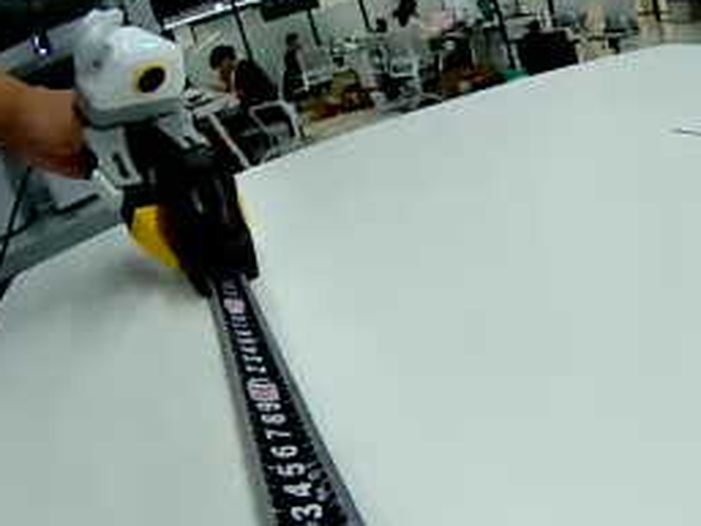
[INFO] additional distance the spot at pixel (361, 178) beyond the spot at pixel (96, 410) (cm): 26.2
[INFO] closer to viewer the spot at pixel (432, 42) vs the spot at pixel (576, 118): spot at pixel (576, 118)
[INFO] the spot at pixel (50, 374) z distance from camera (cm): 30.7
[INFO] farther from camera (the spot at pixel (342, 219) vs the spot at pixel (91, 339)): spot at pixel (342, 219)
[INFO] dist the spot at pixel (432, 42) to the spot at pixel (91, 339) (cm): 502.8
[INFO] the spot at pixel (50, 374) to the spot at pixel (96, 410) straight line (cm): 8.2
